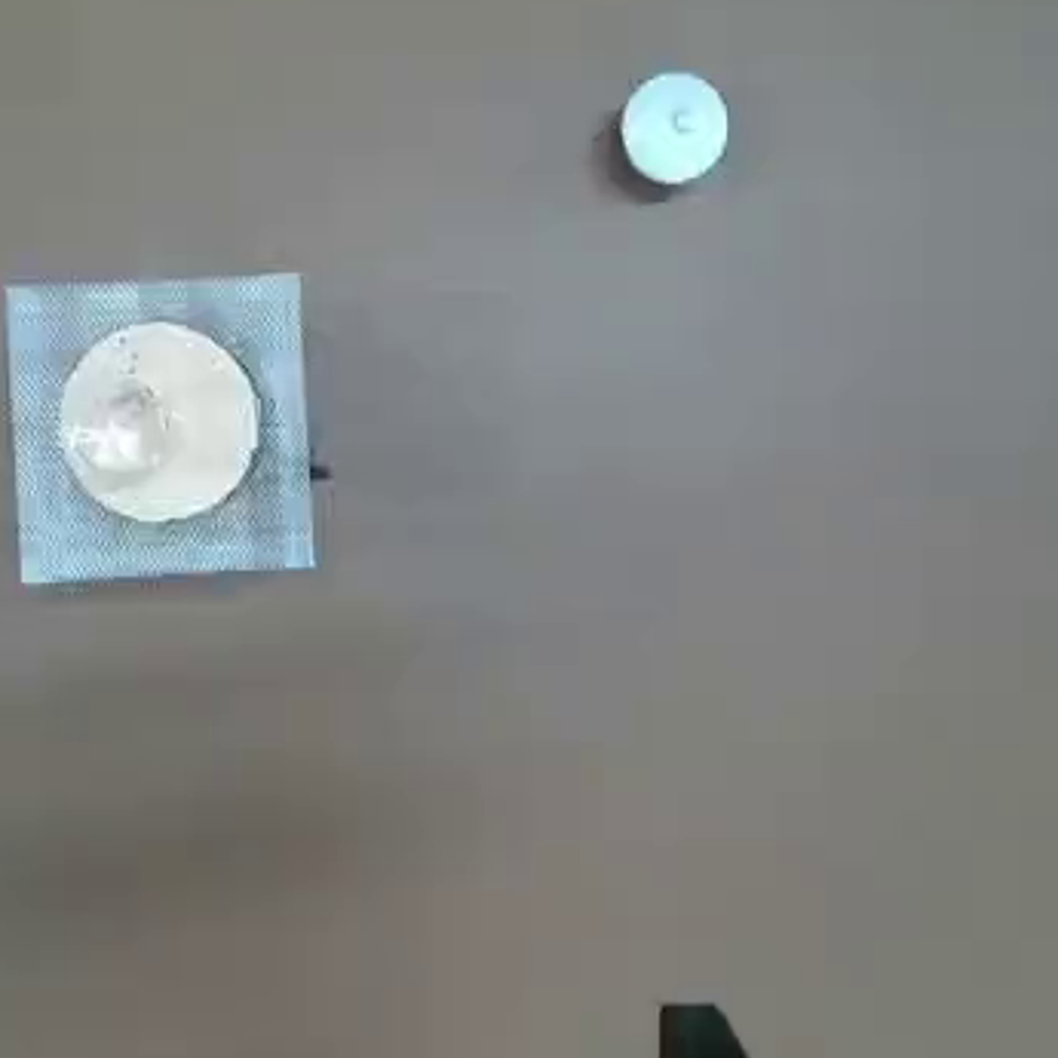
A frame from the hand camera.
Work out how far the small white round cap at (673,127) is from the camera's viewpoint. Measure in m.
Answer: Close to 0.574 m.
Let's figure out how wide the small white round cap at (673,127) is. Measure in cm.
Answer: About 5.2 cm, judging by the image.
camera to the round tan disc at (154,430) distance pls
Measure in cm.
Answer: It's roughly 49.8 cm from the lens.
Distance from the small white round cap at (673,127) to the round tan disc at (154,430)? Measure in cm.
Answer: 29.5 cm
